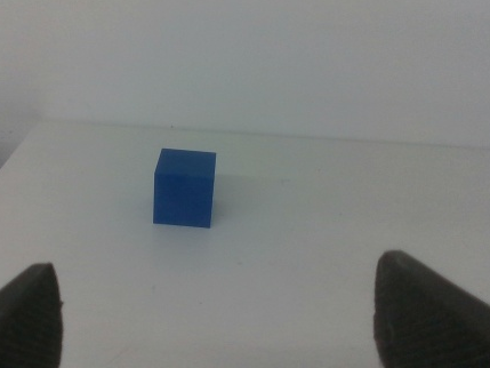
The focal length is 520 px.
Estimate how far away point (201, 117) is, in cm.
63.9
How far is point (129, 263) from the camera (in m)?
0.411
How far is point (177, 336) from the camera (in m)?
0.345
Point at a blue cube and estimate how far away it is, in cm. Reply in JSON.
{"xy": [186, 167], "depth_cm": 44.7}
